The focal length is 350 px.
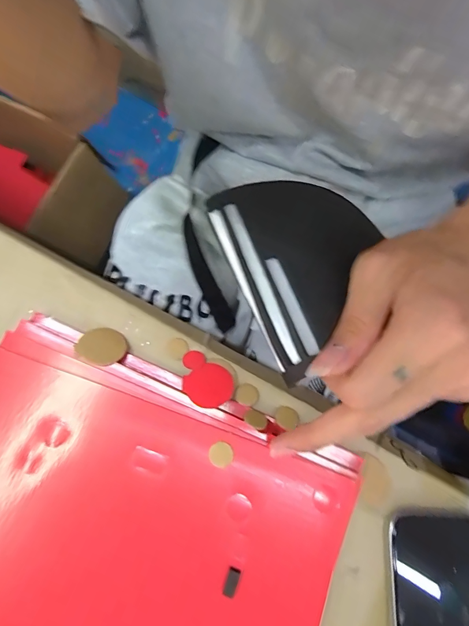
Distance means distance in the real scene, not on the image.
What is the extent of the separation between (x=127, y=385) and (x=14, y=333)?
0.245ft

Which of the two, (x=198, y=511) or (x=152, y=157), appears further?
(x=152, y=157)

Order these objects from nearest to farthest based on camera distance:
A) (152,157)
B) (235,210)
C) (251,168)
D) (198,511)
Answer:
1. (198,511)
2. (235,210)
3. (251,168)
4. (152,157)

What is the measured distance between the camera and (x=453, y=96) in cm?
23.6

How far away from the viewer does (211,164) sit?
0.38m

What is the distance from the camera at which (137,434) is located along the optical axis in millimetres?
199

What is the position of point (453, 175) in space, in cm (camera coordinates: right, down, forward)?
(21.6, -13.6, 34.5)

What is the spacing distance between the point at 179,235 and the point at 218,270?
0.191 feet

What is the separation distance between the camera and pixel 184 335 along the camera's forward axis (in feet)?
0.74

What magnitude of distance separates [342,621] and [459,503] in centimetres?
9.2

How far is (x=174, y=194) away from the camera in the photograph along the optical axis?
393mm

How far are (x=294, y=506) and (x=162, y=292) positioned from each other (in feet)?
0.87

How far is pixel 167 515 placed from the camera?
18.9cm

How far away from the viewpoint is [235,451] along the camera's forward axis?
0.635ft

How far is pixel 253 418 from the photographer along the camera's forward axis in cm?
20.3

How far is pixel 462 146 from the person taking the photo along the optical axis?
26.8cm

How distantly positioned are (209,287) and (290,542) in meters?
0.27

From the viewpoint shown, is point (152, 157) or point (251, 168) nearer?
point (251, 168)

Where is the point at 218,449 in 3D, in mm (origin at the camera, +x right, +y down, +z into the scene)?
(-9, 76, 194)

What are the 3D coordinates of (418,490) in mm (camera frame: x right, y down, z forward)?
(107, 103, 202)

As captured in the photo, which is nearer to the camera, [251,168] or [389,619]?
[389,619]

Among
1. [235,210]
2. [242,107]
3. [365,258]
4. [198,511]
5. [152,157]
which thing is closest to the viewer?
[365,258]

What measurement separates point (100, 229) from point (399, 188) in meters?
0.58
